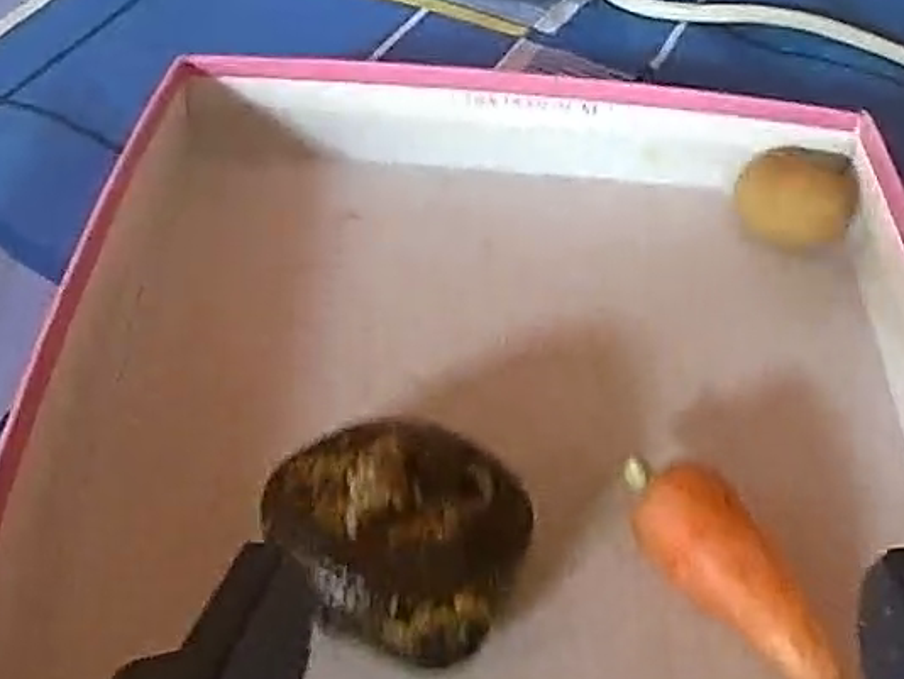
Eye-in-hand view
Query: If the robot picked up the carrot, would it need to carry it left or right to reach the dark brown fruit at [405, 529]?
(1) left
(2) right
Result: 1
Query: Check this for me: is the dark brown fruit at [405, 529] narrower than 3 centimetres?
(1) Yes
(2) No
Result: 2
